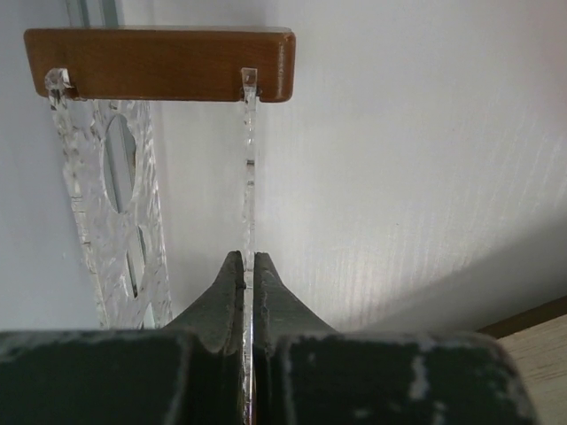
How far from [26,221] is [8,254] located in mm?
21

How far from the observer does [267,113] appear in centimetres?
18.1

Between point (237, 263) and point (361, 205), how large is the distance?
83mm

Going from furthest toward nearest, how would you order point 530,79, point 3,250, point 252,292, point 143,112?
point 3,250 > point 143,112 > point 530,79 > point 252,292

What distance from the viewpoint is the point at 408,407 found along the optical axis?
31 millimetres

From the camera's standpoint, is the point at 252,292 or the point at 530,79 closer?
the point at 252,292

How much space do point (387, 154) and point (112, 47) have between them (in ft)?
0.40

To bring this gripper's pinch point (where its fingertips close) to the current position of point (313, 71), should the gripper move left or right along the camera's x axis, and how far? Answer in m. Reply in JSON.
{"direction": "right", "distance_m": 0.026}

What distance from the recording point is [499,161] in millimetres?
165

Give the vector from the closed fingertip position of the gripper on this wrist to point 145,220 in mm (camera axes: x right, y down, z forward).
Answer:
(-53, -15, 30)

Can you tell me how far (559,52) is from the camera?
14.6cm

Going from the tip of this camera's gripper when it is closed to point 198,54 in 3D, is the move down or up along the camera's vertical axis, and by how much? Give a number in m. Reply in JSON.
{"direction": "up", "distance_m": 0.062}

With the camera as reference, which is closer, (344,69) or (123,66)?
(123,66)

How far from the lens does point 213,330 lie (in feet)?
0.24

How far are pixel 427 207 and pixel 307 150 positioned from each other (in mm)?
61

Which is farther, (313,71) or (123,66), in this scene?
(313,71)

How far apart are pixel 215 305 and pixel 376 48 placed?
0.12 metres

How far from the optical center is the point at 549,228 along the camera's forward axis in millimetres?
171

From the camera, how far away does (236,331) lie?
7.5 centimetres

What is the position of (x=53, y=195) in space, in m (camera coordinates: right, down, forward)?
(-0.148, -0.011, 0.233)

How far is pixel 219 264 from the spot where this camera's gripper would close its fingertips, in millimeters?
80

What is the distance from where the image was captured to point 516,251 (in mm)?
178

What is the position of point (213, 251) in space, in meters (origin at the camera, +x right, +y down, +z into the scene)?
(-0.041, 0.023, 0.221)

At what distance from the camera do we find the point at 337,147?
0.18 m

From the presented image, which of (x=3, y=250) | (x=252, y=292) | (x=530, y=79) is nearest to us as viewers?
(x=252, y=292)

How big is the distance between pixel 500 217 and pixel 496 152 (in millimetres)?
30

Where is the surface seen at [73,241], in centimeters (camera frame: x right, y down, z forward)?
(-14.7, 2.0, 25.4)
